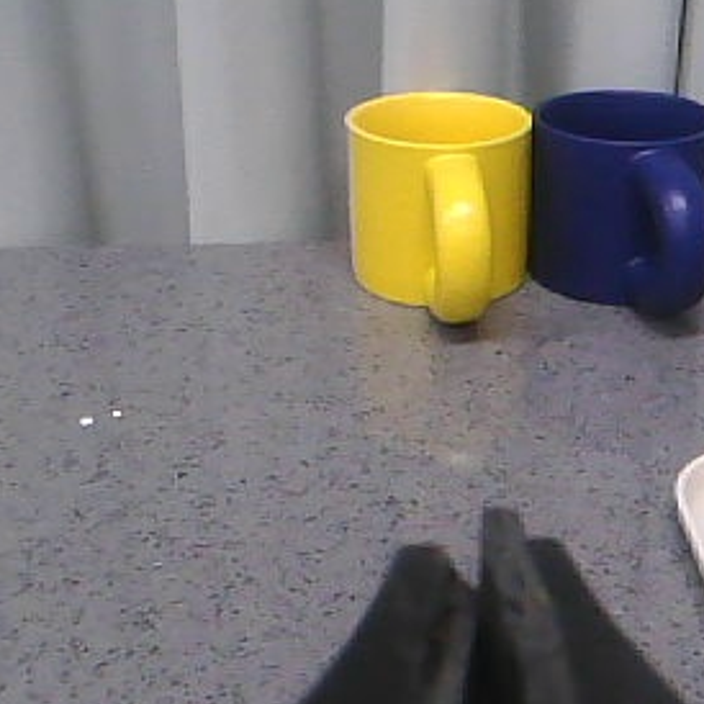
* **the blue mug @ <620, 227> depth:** 58.3 centimeters
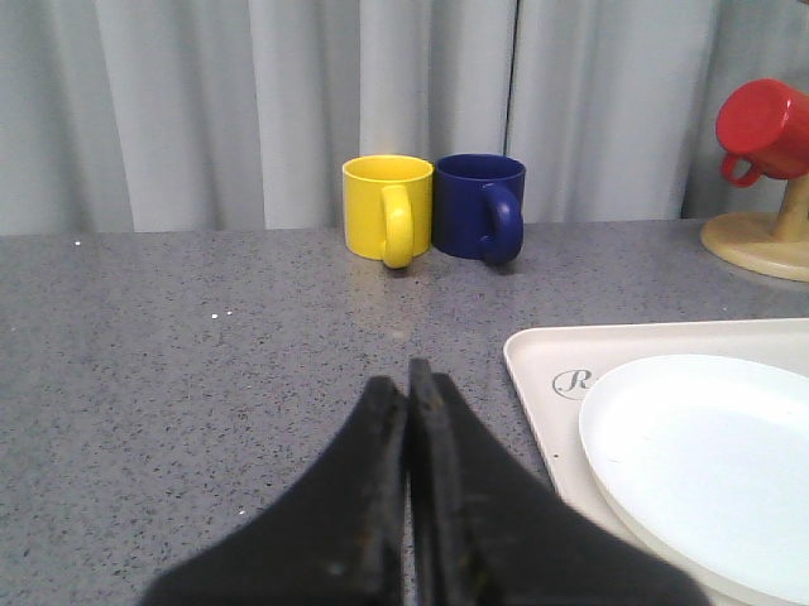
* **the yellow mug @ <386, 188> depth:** 56.5 centimeters
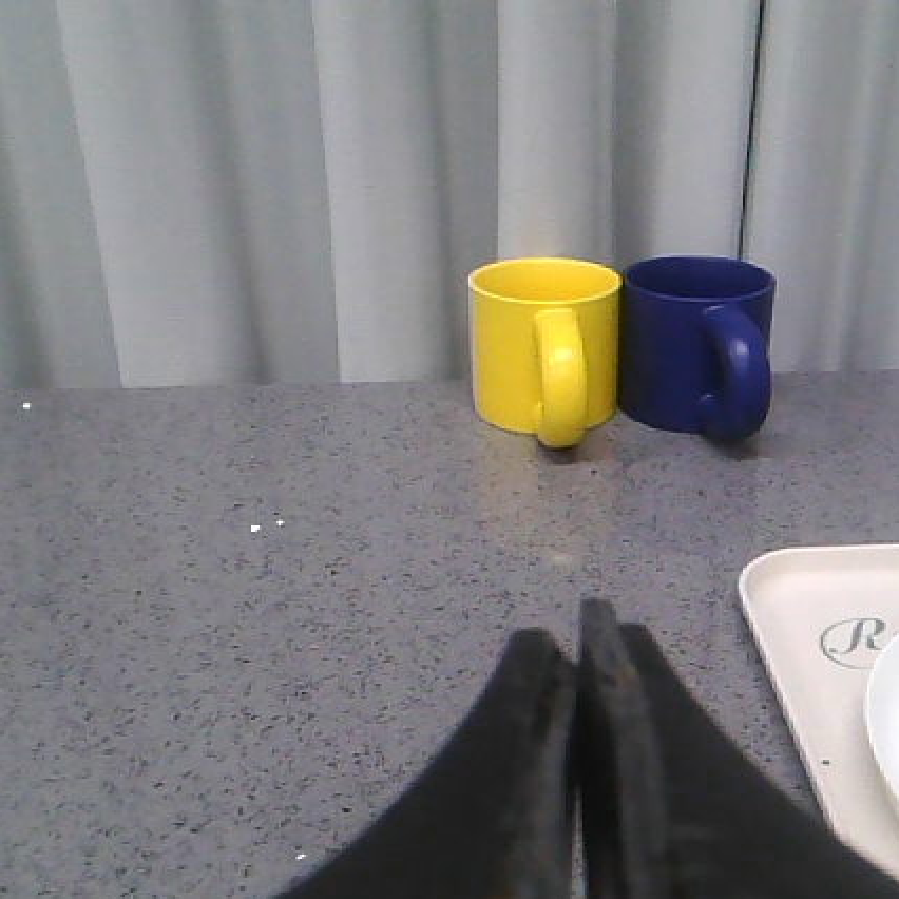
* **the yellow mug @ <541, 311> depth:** 56.5 centimeters
